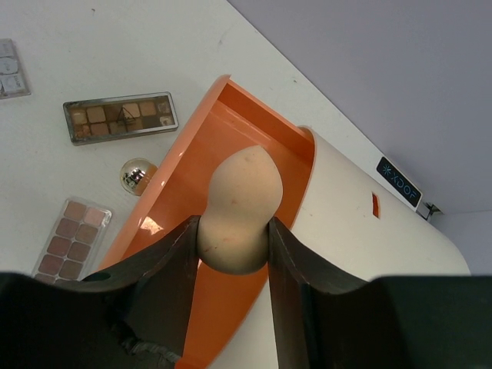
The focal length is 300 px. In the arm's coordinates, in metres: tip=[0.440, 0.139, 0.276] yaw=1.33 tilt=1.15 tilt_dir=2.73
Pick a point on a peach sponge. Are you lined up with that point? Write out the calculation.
Peach sponge: at (242, 181)
Where the gripper would land if lowered straight down: (233, 222)
Gap right in the picture ≈ -0.006 m, after correcting for the viewing angle (in raw pixels, the point is right of the landing spot)
Gap up in the picture ≈ 0.013 m
Picture right, in the arm's axes = (cos(yaw), sin(yaw)) = (cos(1.33), sin(1.33)) = (0.238, 0.971)
Picture up, in the arm's axes = (-sin(yaw), cos(yaw)) = (-0.971, 0.238)
Move = gap right × picture right + gap up × picture up = -0.006 × (0.238, 0.971) + 0.013 × (-0.971, 0.238) = (-0.014, -0.003) m
Goal = tip + move = (0.440, 0.139) + (-0.014, -0.003) = (0.426, 0.136) m
Length of the move = √((-0.014)² + (-0.003)²) = 0.014 m
Lined up (within 0.02 m)? 0.014 < 0.02, so yes
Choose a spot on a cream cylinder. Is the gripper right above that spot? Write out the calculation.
Cream cylinder: at (361, 223)
Where the gripper would land if lowered straight down: (233, 222)
Gap right in the picture ≈ 0.087 m
Gap up in the picture ≈ 0.005 m
Picture right, in the arm's axes = (cos(yaw), sin(yaw)) = (cos(1.33), sin(1.33)) = (0.238, 0.971)
Picture up, in the arm's axes = (-sin(yaw), cos(yaw)) = (-0.971, 0.238)
Move = gap right × picture right + gap up × picture up = 0.087 × (0.238, 0.971) + 0.005 × (-0.971, 0.238) = (0.016, 0.086) m
Goal = tip + move = (0.440, 0.139) + (0.016, 0.086) = (0.456, 0.225) m
Length of the move = √(0.016² + 0.086²) = 0.087 m
Lined up (within 0.02 m)? 0.087 ≥ 0.02, so no
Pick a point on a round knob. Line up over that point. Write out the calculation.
Round knob: at (138, 175)
Where the gripper would land if lowered straight down: (233, 222)
Gap right in the picture ≈ -0.045 m
Gap up in the picture ≈ 0.029 m
Picture right, in the arm's axes = (cos(yaw), sin(yaw)) = (cos(1.33), sin(1.33)) = (0.238, 0.971)
Picture up, in the arm's axes = (-sin(yaw), cos(yaw)) = (-0.971, 0.238)
Move = gap right × picture right + gap up × picture up = -0.045 × (0.238, 0.971) + 0.029 × (-0.971, 0.238) = (-0.039, -0.037) m
Goal = tip + move = (0.440, 0.139) + (-0.039, -0.037) = (0.401, 0.102) m
Length of the move = √((-0.039)² + (-0.037)²) = 0.054 m
Lined up before moving (within 0.02 m)? 0.054 ≥ 0.02, so no
